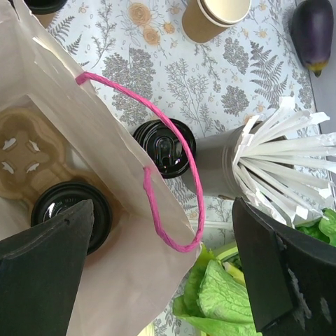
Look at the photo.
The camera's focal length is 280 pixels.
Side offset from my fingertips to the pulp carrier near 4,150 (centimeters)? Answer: 21.7 left
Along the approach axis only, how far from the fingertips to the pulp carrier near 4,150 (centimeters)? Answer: 17.6
